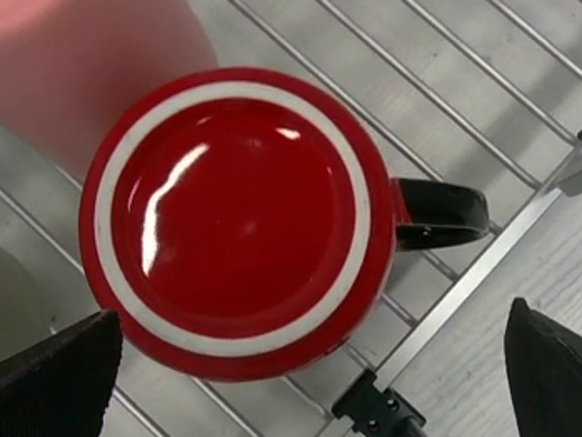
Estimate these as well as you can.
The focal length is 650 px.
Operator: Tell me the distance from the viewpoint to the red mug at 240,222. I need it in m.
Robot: about 0.167 m
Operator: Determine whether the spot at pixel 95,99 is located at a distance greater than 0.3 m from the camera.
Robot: no
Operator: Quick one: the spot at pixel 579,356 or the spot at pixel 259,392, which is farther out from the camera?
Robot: the spot at pixel 259,392
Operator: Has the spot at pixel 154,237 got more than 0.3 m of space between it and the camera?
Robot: no
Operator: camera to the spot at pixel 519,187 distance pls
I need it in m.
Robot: about 0.290 m
